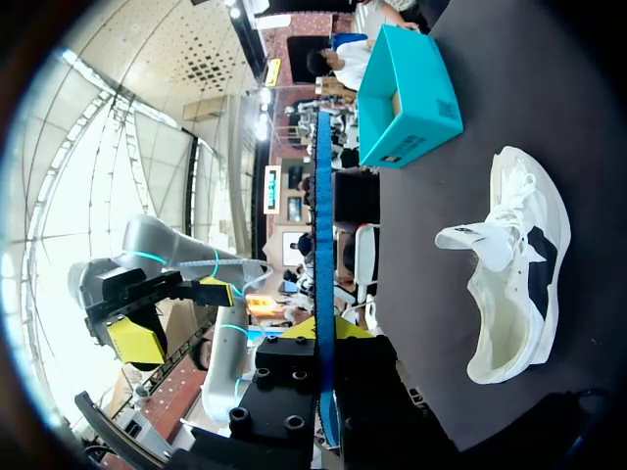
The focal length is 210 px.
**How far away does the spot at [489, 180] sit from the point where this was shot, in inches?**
Roughly 10.1 in.

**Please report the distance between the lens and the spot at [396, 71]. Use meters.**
Roughly 0.276 m.

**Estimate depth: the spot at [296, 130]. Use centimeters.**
Roughly 588.3 cm.

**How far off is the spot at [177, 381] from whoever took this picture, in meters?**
Roughly 2.029 m.

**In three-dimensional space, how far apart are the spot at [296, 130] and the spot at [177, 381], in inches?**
Roughly 277.8 in.

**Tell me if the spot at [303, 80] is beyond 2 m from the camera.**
Yes.

